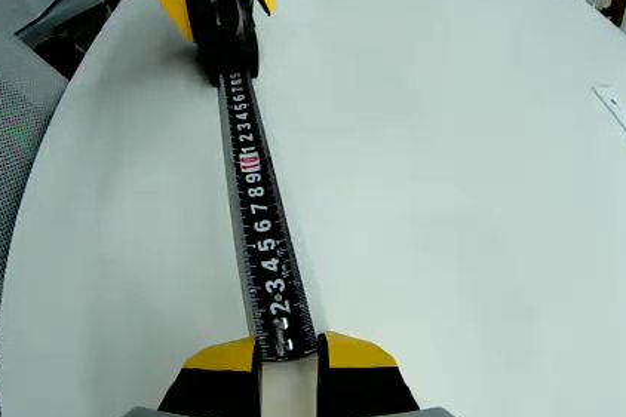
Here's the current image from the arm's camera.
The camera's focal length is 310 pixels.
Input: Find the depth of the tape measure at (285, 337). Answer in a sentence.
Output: The tape measure at (285, 337) has a depth from the camera of 11.3 centimeters.
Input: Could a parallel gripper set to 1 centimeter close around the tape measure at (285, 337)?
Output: no
